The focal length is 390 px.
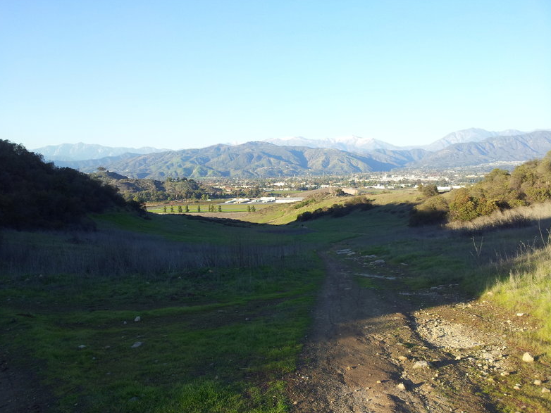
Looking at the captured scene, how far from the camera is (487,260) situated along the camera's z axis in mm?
14738

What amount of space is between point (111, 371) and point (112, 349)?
1205 millimetres

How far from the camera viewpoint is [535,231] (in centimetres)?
1913

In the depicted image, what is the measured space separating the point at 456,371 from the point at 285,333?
11.5 feet

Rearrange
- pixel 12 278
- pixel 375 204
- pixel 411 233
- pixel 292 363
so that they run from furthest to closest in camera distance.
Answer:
pixel 375 204 > pixel 411 233 > pixel 12 278 > pixel 292 363

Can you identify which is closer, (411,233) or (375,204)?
(411,233)

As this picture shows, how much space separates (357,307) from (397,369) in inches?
176

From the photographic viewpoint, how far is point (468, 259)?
16.0 m

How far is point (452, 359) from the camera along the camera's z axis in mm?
7106

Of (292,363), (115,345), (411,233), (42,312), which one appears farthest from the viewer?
(411,233)

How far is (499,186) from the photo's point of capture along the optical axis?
120ft

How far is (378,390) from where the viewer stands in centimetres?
591

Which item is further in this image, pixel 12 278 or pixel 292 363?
pixel 12 278

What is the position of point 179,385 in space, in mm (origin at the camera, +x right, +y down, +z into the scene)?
(-1491, 2786, 6002)

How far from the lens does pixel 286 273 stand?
1766 centimetres

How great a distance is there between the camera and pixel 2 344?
8064 mm

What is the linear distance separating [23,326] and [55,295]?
3.79 meters

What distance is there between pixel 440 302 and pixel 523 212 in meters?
18.5

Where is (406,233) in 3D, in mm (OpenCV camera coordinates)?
(13021, 2668, 38591)

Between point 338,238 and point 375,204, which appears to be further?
point 375,204

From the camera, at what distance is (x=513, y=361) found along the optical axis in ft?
22.5

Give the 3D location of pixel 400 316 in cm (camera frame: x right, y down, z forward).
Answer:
(326, 287, 1013)

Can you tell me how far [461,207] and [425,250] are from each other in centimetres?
1702
